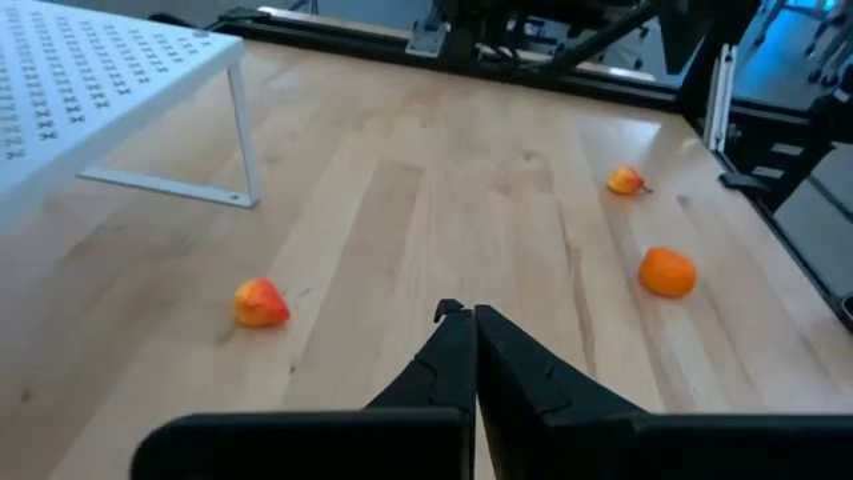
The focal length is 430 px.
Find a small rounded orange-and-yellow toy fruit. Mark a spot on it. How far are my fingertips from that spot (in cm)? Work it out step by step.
Where the fingertips would meet: at (469, 319), depth ~ 11.0 cm
Small rounded orange-and-yellow toy fruit: at (261, 311), depth ~ 27.0 cm
Forward = object depth - fingertip depth = 27.0 - 11.0 = 16.0 cm
Right of the fingertips ~ -11.6 cm
Down from the fingertips ~ 2.3 cm
Total distance = sqrt(forward**2 + right**2 + down**2) = sqrt(16.0**2 + (-11.6)**2 + 2.3**2) = 19.9 cm
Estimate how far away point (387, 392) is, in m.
0.07
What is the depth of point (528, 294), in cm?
33.6
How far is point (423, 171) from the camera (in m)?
0.45
